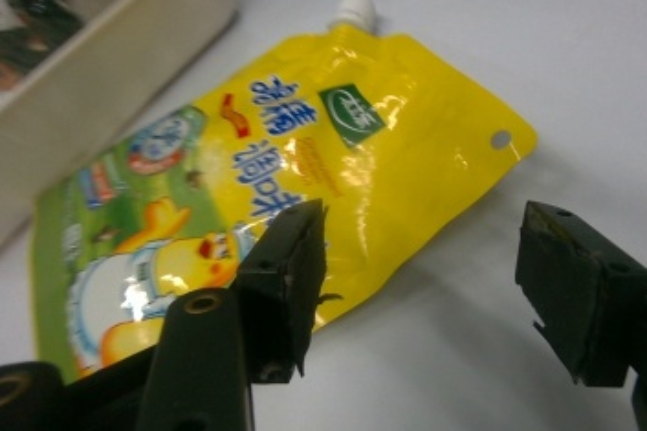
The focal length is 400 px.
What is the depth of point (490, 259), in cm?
14.4
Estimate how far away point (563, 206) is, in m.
0.147
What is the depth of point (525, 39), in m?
0.188
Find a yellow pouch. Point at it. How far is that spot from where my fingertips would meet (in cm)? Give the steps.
Where the fingertips would meet: at (413, 242), depth ≈ 11.2 cm
Yellow pouch: at (349, 123), depth ≈ 17.1 cm
Ahead = object depth − fingertip depth = 17.1 − 11.2 = 5.9 cm
Right of the fingertips ≈ -2.3 cm
Down from the fingertips ≈ -4.7 cm
Total distance = √(ahead² + right² + down²) = √(5.9² + (-2.3)² + (-4.7)²) = 7.9 cm
